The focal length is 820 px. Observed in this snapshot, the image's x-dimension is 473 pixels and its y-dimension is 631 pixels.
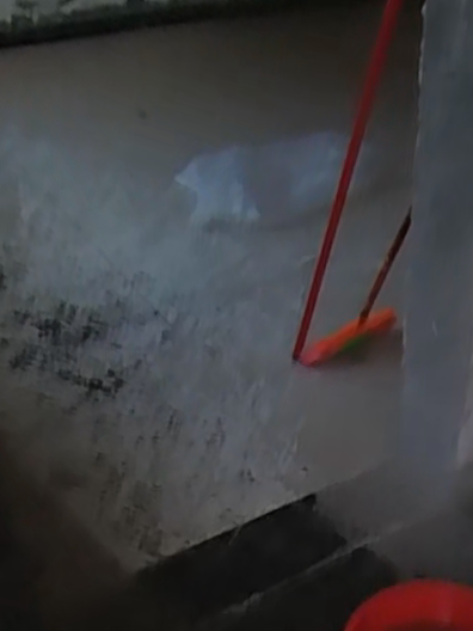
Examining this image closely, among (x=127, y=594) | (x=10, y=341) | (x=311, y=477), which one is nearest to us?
(x=127, y=594)

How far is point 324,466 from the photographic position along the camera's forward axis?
1.851 meters

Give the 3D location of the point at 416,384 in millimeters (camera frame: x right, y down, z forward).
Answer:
(400, 152, 1795)

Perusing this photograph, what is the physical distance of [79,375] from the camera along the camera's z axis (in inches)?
85.03

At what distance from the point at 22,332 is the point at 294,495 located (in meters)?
0.961

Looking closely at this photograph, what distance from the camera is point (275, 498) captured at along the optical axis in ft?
5.829

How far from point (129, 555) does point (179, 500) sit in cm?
18.5

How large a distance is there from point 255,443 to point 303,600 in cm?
46.6

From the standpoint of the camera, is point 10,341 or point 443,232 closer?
point 443,232

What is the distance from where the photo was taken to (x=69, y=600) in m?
1.377

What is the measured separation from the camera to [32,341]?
2.287m

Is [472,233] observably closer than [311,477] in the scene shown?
Yes

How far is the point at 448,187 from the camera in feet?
4.642

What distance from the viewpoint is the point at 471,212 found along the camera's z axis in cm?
144.0

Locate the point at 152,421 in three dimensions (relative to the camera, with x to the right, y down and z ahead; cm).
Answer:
(-20.0, 25.6, 197.4)

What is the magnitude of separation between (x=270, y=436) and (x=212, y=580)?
0.453 m

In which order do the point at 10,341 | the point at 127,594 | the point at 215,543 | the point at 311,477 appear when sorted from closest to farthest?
the point at 127,594 < the point at 215,543 < the point at 311,477 < the point at 10,341

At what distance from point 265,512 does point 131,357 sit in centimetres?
64.4

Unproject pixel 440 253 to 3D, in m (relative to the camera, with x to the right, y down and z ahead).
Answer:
(0.379, -0.113, 1.526)

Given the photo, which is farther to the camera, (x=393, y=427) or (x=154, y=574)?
(x=393, y=427)

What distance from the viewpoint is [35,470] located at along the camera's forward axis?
74.25 inches

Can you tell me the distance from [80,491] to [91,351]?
0.477m

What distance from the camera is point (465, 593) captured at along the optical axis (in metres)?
1.220
